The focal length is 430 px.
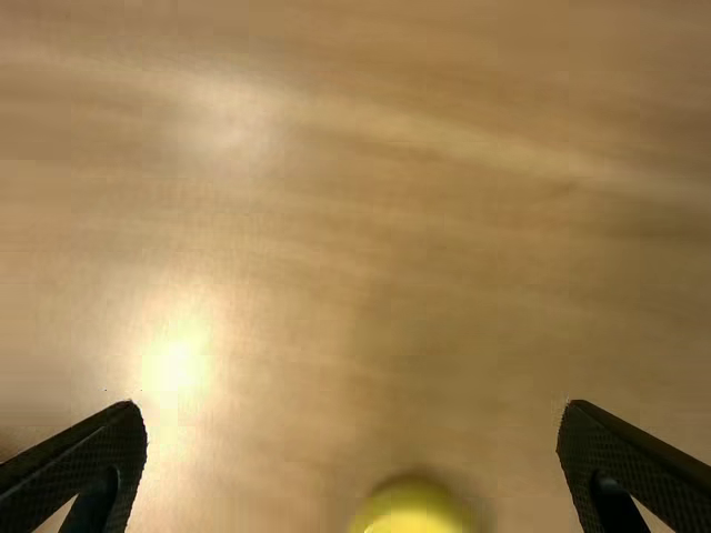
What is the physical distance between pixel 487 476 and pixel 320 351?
0.08m

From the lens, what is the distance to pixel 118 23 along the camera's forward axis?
189mm

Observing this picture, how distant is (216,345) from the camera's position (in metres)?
0.18

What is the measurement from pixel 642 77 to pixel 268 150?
152mm

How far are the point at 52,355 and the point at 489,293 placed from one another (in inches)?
7.32

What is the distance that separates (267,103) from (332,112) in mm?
28

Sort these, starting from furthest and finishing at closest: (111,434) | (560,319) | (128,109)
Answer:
(128,109), (560,319), (111,434)

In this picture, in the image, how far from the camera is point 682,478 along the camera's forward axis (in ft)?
0.20

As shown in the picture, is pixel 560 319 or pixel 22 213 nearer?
pixel 560 319

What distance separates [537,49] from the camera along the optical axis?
17.2 centimetres

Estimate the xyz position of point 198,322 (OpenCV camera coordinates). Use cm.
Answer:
(-6.2, 2.3, 17.9)

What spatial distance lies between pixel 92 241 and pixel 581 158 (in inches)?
8.09

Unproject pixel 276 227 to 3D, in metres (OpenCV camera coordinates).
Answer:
(-0.030, -0.017, 0.178)

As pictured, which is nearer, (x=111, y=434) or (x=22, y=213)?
(x=111, y=434)

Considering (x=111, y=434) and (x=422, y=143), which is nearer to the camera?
(x=111, y=434)

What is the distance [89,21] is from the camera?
191mm

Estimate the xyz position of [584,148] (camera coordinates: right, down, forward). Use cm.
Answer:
(9.3, -4.7, 16.8)

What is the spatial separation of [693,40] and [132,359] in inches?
10.22

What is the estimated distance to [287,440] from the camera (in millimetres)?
173

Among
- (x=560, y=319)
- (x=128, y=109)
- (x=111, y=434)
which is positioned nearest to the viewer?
(x=111, y=434)

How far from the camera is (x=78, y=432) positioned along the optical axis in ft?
0.25

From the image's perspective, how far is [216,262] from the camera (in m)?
0.18

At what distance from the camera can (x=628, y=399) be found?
0.16 m
